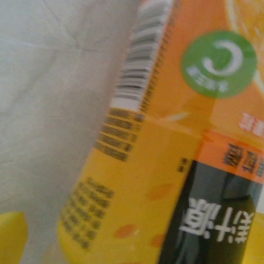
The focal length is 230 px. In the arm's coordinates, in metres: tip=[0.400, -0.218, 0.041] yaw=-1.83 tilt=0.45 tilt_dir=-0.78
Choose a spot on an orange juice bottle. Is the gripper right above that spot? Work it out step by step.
Orange juice bottle: at (176, 143)
Going straight down, the gripper lands at: (120, 207)
Offset right in the picture ≈ 0.004 m
Offset up in the picture ≈ 0.037 m
Picture right, in the arm's axes = (cos(yaw), sin(yaw)) = (cos(-1.83), sin(-1.83)) = (-0.256, -0.967)
Picture up, in the arm's axes = (-sin(yaw), cos(yaw)) = (0.967, -0.256)
Move = offset right * picture right + offset up * picture up = 0.004 * (-0.256, -0.967) + 0.037 * (0.967, -0.256) = (0.035, -0.013) m
New position = tip + move = (0.400, -0.218) + (0.035, -0.013) = (0.435, -0.231) m
Length of the move = sqrt(0.035^2 + (-0.013)^2) = 0.037 m
Lined up (within 0.02 m)? 0.037 >= 0.02, so no
